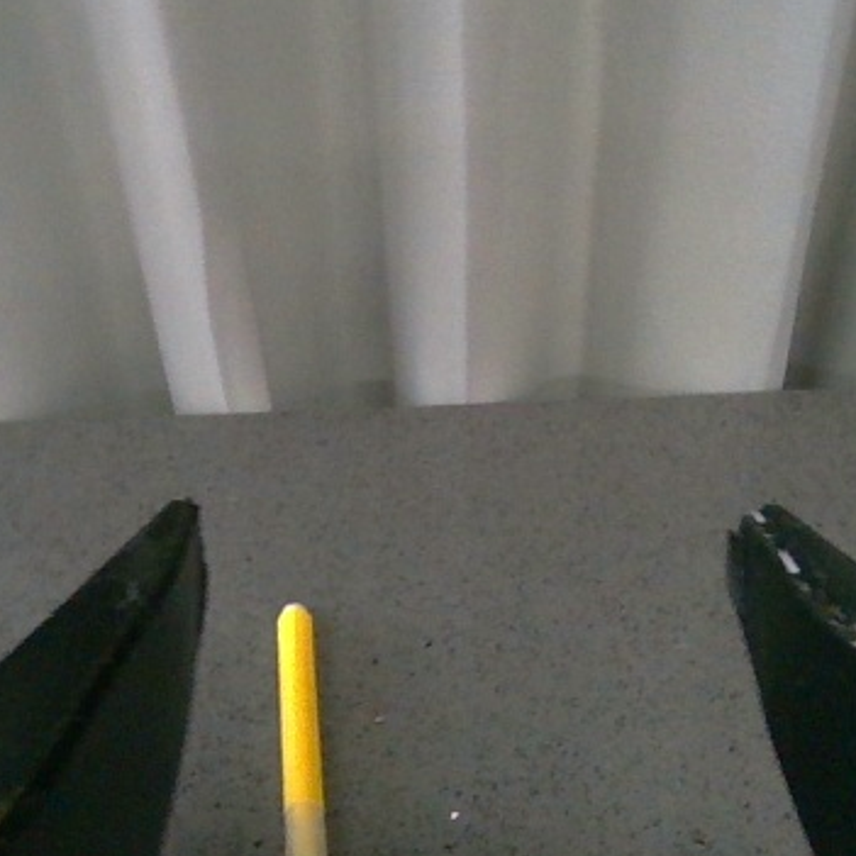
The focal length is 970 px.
Input: Say whether the yellow marker @ <293, 630> is less than 7.2 inches from the pincer tips.
a. Yes b. No
Output: b
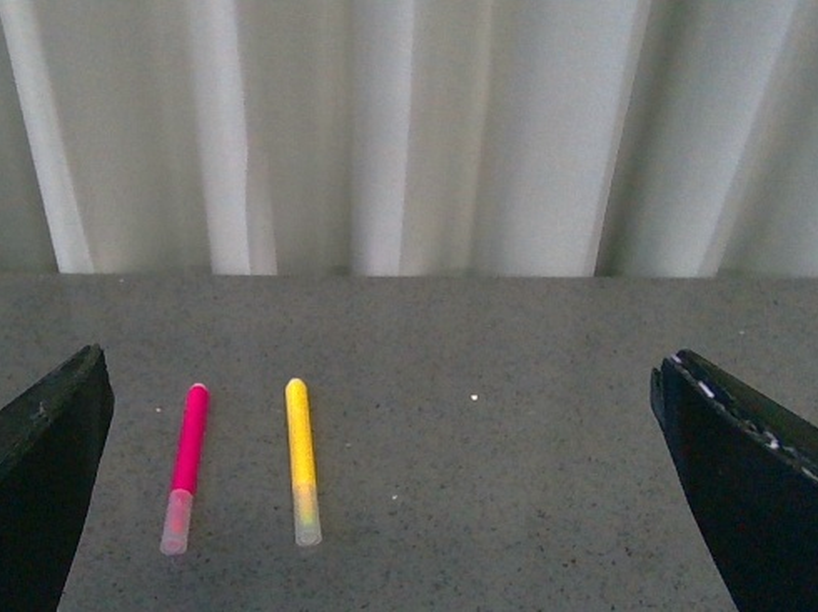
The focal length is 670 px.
Input: Say whether the yellow marker @ <304, 474> is less than 35 inches from the pincer tips.
a. Yes b. No
Output: a
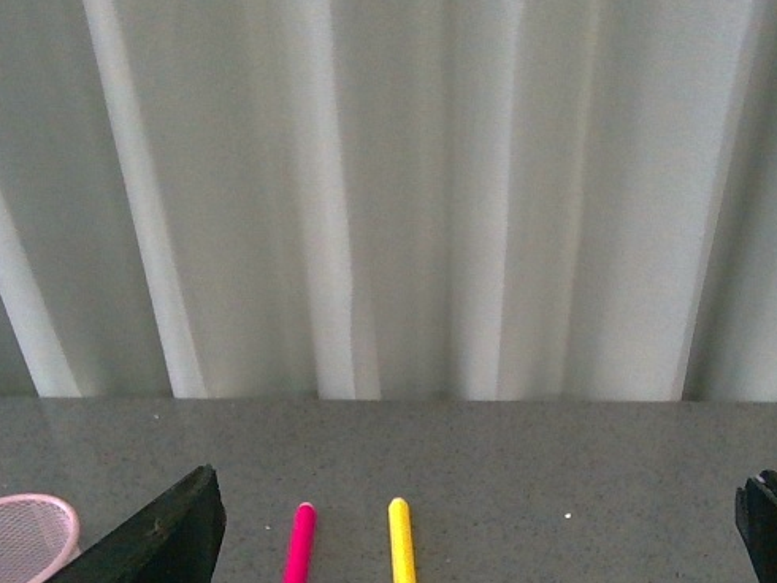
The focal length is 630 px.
Input: Say whether the yellow marker @ <403, 556> is less than 24 inches from the pincer tips.
a. No b. Yes
Output: b
